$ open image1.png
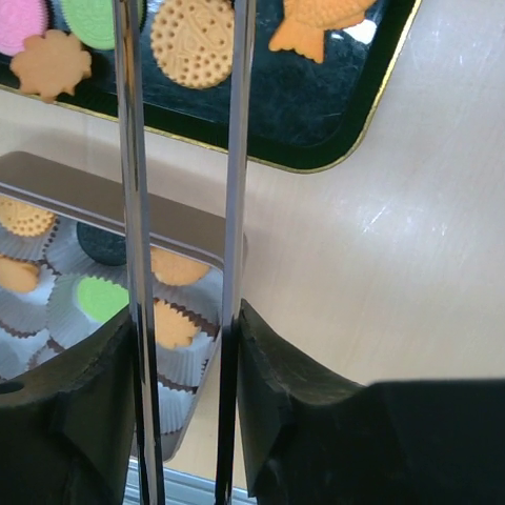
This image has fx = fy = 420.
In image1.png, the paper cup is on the left.
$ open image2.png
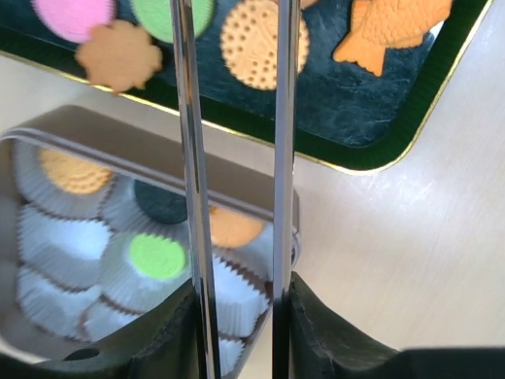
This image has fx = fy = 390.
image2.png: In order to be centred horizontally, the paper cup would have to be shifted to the right.
